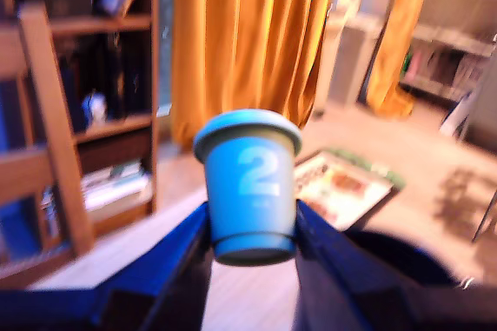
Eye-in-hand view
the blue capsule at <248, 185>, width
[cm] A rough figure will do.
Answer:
I'd say 3 cm.
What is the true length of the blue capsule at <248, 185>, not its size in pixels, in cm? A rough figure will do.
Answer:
Around 5 cm long.
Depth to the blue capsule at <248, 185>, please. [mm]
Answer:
Maybe 112 mm.
